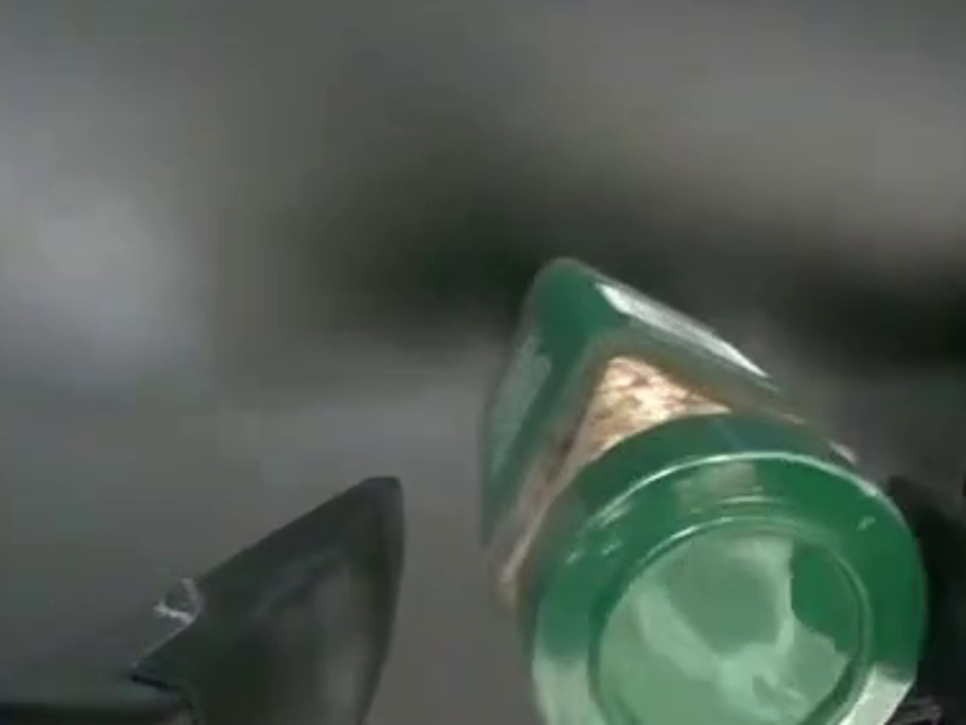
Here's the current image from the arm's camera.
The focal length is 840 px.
Query: What's the distance from the claw tips to the green-lidded jar? (Unit: centimeters) Roughly is fine.
Result: 2
